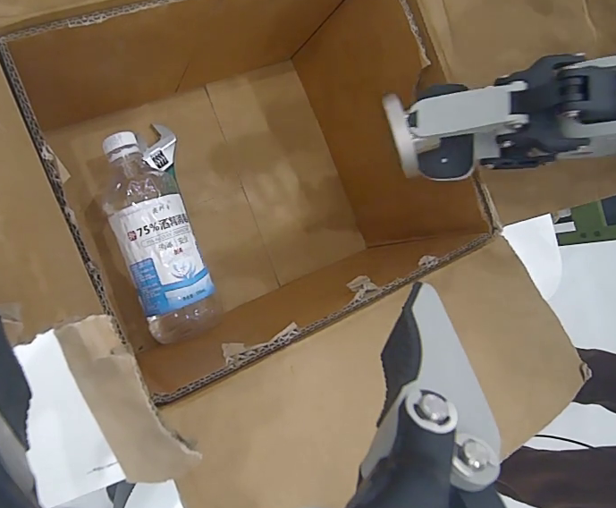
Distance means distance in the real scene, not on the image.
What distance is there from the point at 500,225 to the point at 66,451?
40.8 cm

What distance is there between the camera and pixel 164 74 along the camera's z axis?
0.36 meters

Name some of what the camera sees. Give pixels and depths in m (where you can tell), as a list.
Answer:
- clear bottle (160,245)
- round metal flange (401,137): 0.281 m
- green-handled wrench (160,146): 0.392 m

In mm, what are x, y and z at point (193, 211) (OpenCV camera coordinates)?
(-111, -42, 412)

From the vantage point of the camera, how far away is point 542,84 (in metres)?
0.25

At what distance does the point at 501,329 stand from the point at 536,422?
62 mm

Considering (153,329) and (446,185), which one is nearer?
(153,329)

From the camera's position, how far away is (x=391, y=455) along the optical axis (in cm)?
8.4

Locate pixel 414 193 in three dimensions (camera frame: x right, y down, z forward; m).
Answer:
(0.094, -0.055, 0.424)

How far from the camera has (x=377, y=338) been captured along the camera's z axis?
0.973 ft

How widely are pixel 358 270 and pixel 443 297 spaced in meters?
0.10

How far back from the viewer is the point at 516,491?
0.98m

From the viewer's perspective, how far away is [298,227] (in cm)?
46.8

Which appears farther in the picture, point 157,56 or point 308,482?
point 157,56

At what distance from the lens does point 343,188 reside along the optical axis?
1.642 feet

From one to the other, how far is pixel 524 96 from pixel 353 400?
191mm

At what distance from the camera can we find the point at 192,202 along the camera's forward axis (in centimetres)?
41.3

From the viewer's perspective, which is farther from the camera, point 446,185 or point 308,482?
point 446,185
